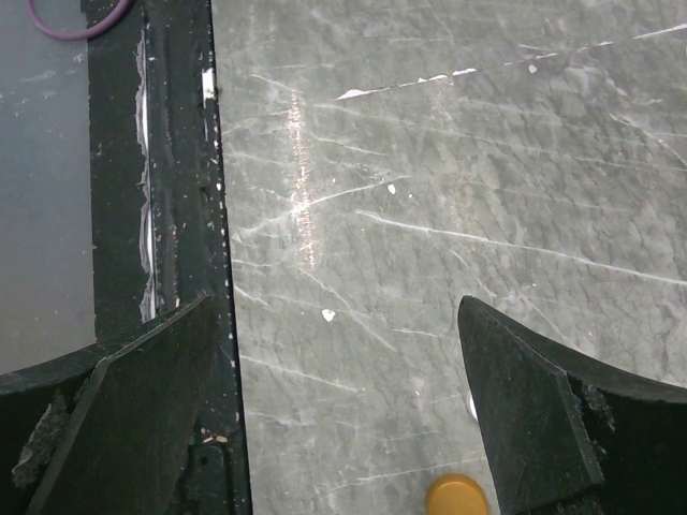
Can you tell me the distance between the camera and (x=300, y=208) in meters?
0.332

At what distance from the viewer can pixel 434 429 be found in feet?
0.950

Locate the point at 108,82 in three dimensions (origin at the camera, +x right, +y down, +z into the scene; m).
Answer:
(-0.218, -0.156, 0.375)

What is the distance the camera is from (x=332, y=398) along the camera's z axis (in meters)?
0.304

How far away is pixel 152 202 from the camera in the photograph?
1.144 feet

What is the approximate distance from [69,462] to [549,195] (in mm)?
311

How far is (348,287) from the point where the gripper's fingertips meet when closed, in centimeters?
16.6

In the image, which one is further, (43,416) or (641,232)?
(641,232)

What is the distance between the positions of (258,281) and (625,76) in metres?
0.316

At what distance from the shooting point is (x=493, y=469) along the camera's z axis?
11.4 cm

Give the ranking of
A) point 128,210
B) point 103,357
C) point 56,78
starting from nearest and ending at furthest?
point 103,357 < point 128,210 < point 56,78

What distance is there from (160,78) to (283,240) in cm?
18.9

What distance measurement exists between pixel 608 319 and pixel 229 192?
0.296m

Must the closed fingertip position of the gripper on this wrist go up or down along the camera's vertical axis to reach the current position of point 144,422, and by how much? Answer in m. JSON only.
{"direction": "down", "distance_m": 0.021}

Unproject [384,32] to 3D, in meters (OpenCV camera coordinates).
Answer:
(0.028, -0.184, 0.346)

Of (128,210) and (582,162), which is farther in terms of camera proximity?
(128,210)

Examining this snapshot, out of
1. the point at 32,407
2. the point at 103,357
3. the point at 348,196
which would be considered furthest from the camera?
the point at 348,196

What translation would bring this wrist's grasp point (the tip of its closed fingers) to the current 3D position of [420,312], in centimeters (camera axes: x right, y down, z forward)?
(5.5, 2.3, 15.5)

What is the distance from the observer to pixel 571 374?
0.079 meters

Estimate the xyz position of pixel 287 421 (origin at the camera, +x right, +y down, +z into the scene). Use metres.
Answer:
(-0.047, 0.120, 0.306)

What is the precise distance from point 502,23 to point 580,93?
8.4 centimetres

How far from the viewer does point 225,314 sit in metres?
0.325

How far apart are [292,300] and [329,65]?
0.195 m

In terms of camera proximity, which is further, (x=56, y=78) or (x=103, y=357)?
(x=56, y=78)

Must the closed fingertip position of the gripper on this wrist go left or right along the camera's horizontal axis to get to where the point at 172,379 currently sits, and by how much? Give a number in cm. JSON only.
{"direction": "left", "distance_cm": 4.3}

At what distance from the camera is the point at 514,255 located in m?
0.301

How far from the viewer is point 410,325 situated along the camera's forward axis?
30.4 cm
